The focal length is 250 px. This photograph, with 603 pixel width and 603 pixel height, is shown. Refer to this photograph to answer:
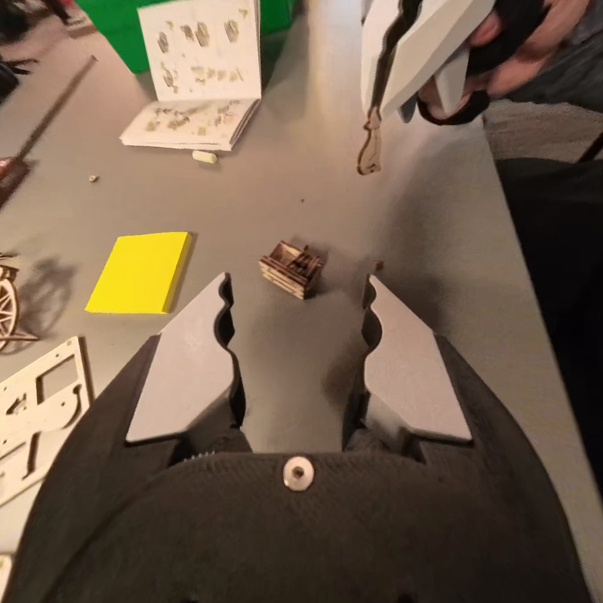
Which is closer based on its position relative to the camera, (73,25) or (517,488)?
(517,488)

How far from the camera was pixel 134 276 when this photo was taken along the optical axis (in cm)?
22.0

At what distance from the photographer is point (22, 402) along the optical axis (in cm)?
19.9

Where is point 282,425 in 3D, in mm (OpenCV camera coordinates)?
(-11, 76, 155)

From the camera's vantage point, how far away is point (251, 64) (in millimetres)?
289

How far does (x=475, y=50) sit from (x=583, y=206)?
236 millimetres

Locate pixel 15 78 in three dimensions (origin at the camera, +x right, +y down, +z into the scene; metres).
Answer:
(-1.633, -1.272, 1.447)

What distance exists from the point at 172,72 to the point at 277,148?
0.674 feet

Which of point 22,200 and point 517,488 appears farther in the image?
point 22,200

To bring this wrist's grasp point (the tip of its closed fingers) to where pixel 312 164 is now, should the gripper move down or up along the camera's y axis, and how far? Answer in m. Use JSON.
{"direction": "up", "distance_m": 0.116}

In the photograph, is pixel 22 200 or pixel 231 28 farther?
pixel 22 200

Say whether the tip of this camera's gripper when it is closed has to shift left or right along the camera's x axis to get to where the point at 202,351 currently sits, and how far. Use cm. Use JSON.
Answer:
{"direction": "left", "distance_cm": 3.3}

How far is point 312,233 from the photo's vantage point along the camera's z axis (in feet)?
0.69

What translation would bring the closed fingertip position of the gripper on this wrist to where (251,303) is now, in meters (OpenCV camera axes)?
(-0.039, 0.017, 0.043)

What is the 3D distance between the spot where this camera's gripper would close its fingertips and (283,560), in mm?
125

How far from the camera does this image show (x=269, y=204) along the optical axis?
234 mm

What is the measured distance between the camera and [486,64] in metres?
0.14

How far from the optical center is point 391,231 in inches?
7.71

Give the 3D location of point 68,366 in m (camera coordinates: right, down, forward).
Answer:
(-0.188, 0.053, 0.204)

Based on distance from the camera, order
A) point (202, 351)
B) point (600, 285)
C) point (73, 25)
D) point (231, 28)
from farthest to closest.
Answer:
1. point (73, 25)
2. point (231, 28)
3. point (600, 285)
4. point (202, 351)

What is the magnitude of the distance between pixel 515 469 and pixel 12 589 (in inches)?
3.66

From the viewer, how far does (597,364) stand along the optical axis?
19.7 cm

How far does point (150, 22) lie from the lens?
0.31 meters

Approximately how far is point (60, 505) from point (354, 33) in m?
0.49

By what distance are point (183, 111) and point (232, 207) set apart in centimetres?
18.2

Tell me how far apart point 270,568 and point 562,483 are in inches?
6.23

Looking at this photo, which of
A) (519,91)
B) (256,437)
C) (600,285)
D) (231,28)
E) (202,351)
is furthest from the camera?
(231,28)
